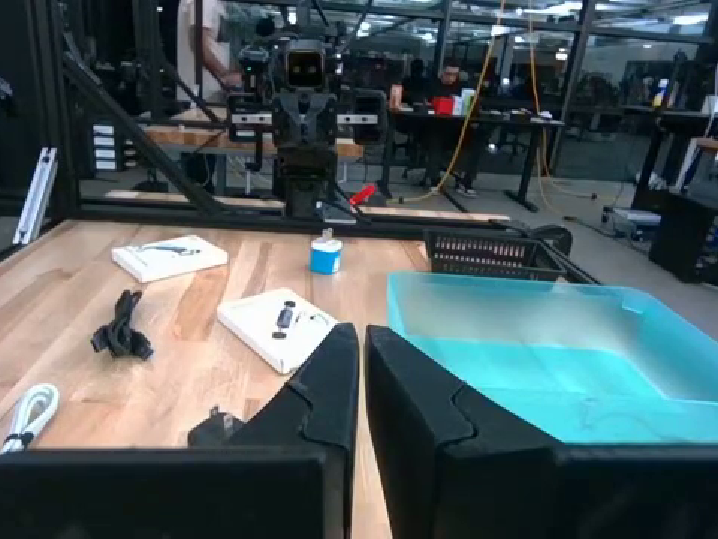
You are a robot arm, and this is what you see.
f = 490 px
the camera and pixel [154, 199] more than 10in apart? Yes.
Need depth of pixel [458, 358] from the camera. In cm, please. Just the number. 46.8
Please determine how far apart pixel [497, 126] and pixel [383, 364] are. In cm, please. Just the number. 427.0
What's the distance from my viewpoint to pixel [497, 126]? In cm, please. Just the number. 403.9
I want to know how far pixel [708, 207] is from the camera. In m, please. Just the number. 2.999
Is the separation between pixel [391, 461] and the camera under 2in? No.
